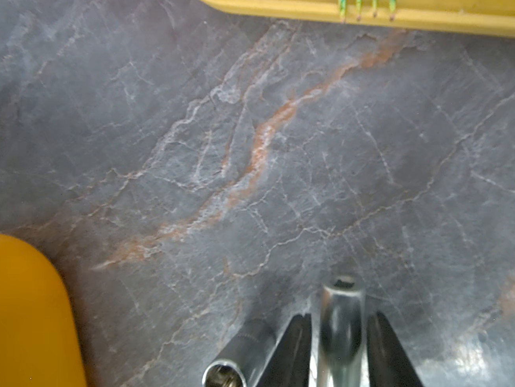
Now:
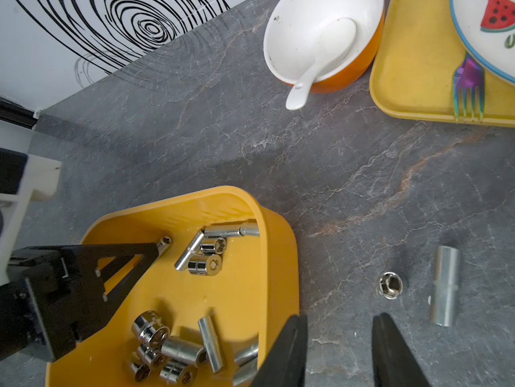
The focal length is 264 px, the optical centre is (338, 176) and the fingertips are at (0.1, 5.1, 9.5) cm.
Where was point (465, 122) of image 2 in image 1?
[360, 20]
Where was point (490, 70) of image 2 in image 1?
out of view
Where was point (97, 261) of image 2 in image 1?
out of view
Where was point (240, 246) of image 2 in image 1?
out of view
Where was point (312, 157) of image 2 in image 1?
[74, 108]
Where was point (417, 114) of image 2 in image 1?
[264, 4]
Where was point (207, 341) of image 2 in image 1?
out of view
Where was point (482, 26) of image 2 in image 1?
out of view
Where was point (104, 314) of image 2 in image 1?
out of view
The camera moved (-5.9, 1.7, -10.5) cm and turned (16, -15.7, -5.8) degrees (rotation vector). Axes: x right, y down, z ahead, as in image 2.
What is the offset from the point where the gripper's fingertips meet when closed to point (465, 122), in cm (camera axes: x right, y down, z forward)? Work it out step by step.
In image 1: (360, 20)
Lens distortion: small
Without the rotation = (360, 20) rotated by (-16, 15.7, 5.8) degrees = (441, 107)
Shift in x = 441 − 465 = -24 px
Pixels from centre = 441 − 338 = 103 px
Depth = (focal length × move right − pixels from centre × move ahead) ÷ shift = (264 × (-5.9) − 103 × (-10.5)) ÷ (-24) = (-1557.6 − (-1081.5)) ÷ (-24) = -476.1 ÷ (-24) = 19.8 cm
Right of the camera ≈ 9.6 cm
Down from the camera ≈ -3.9 cm
From the fingertips = (right, down, depth) − fingertips = (9.6, -3.9, 19.8) − (0.1, 5.1, 9.5) = (9.5, -9.0, 10.3) cm
If I closed now, would that point be between the fingertips? no
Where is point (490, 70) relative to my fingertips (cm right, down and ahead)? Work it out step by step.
In image 1: out of view, so can't triangulate
Estimated depth ≈ 19.3 cm
Right of the camera ≈ 11.2 cm
Down from the camera ≈ -7.3 cm
From the fingertips = (right, down, depth) − fingertips = (11.2, -7.3, 19.3) − (0.1, 5.1, 9.5) = (11.1, -12.4, 9.8) cm
If I closed now, would that point be between the fingertips? no
